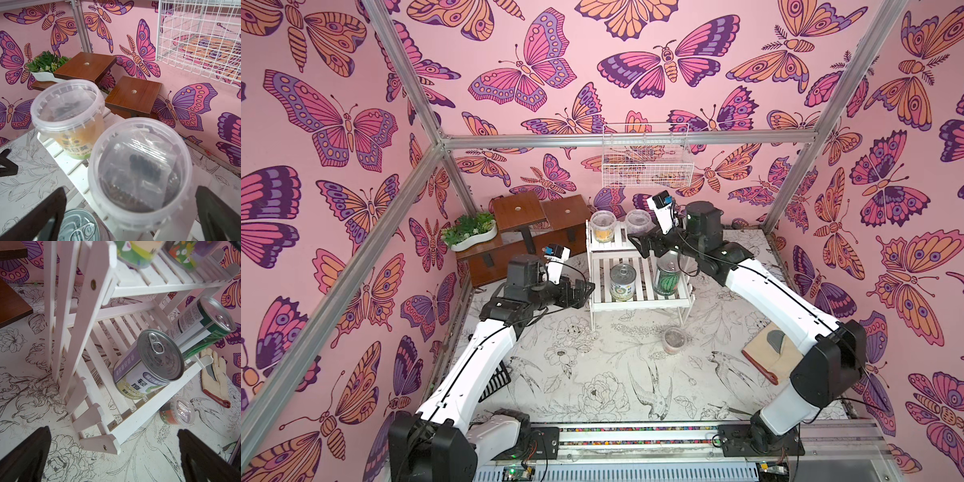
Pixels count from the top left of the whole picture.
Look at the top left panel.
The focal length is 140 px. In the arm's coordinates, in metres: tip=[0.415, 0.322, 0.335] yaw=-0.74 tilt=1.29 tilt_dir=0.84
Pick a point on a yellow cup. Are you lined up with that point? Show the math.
Yellow cup: pixel (67, 112)
Going straight down, the gripper lands at: (132, 195)
Offset right in the picture ≈ -0.062 m
Offset up in the picture ≈ 0.062 m
Picture right, in the arm's axes = (cos(yaw), sin(yaw)) = (cos(-0.74), sin(-0.74)) = (0.738, -0.674)
Picture up, in the arm's axes = (-sin(yaw), cos(yaw)) = (0.674, 0.738)
Move = offset right * picture right + offset up * picture up = -0.062 * (0.738, -0.674) + 0.062 * (0.674, 0.738) = (-0.004, 0.088) m
Goal = tip + move = (0.415, 0.322) + (-0.004, 0.088) = (0.411, 0.410) m
Distance to move = sqrt((-0.004)^2 + 0.088^2) = 0.088 m
Lined up (within 0.02 m)? 0.088 >= 0.02, so no
